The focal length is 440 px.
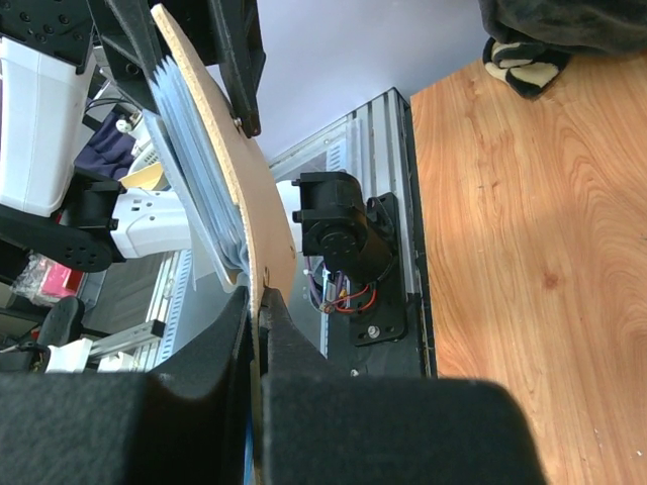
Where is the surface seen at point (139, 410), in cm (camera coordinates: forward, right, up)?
(3.2, -1.4, -1.3)

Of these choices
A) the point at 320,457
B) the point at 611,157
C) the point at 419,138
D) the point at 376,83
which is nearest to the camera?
the point at 320,457

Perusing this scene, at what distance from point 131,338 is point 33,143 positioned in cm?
57.4

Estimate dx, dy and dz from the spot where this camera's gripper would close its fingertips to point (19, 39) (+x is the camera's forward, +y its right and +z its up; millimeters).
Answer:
(114, -176, 151)

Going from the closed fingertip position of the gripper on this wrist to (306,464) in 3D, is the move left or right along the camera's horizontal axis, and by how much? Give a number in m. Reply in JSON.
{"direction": "right", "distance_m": 0.021}

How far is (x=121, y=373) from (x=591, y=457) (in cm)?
39.5

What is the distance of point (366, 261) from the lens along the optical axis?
18.87 inches

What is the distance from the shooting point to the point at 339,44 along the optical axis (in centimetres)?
63.5

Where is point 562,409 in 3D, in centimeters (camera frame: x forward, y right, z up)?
(35.9, 18.6, -13.1)

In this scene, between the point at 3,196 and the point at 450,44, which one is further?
the point at 450,44

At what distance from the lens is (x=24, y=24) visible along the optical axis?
0.253 metres

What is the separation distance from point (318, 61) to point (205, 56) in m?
0.493

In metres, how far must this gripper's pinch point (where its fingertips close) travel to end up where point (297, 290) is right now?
0.466

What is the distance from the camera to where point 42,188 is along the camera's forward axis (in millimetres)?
358

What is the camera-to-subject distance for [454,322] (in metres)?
0.449

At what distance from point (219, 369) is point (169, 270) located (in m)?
0.866

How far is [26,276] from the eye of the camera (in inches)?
131.21

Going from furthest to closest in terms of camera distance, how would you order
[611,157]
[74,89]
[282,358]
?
[611,157]
[74,89]
[282,358]

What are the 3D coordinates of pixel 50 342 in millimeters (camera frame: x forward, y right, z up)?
(1736, -1165, -426)

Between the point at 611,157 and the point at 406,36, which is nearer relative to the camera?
the point at 611,157

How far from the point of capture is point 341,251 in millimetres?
449

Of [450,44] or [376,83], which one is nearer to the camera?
[450,44]

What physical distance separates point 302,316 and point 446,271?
201mm

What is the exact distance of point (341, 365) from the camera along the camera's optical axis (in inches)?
19.91

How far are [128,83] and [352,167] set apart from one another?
49.4 centimetres

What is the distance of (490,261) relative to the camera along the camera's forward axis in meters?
0.457

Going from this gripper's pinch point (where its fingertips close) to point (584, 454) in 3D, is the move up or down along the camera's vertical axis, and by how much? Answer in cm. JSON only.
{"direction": "down", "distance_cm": 13.6}
